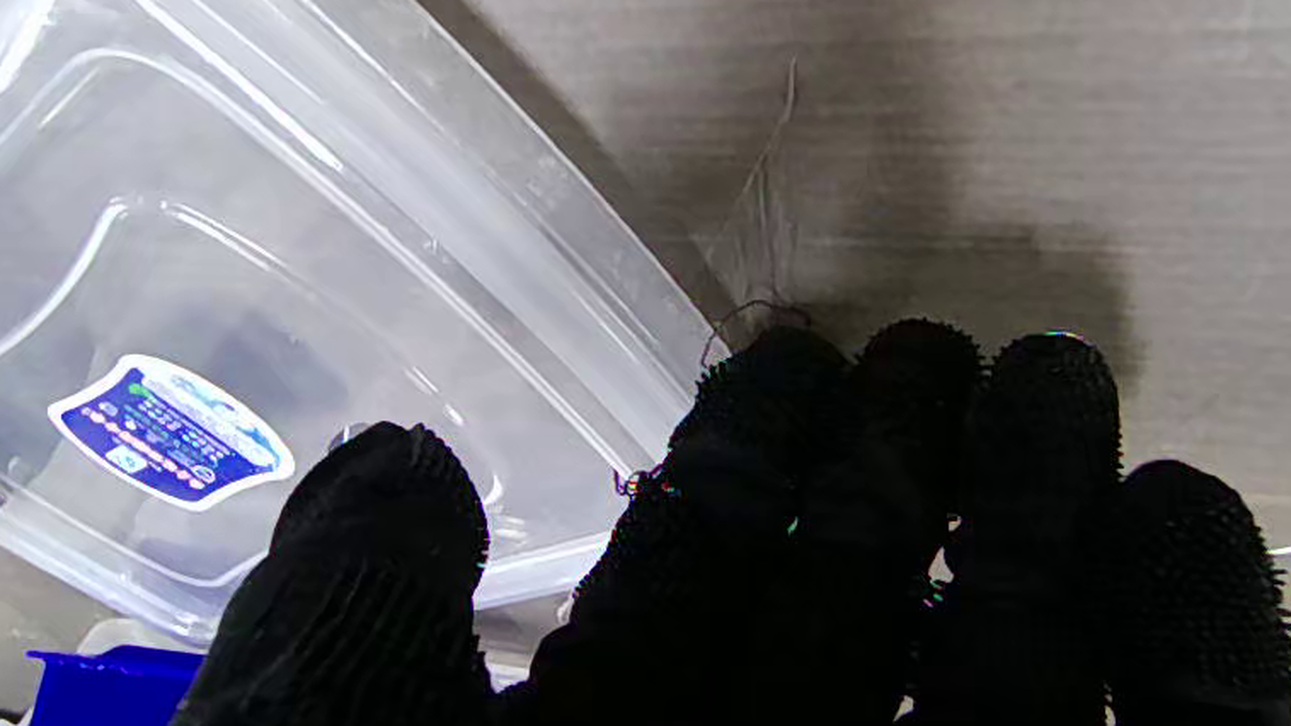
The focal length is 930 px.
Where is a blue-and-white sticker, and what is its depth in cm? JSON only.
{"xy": [152, 420], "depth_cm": 19.9}
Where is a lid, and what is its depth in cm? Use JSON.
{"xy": [191, 232], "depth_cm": 15.3}
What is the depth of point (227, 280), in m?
0.159
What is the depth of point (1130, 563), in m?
0.098
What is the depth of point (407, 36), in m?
0.116
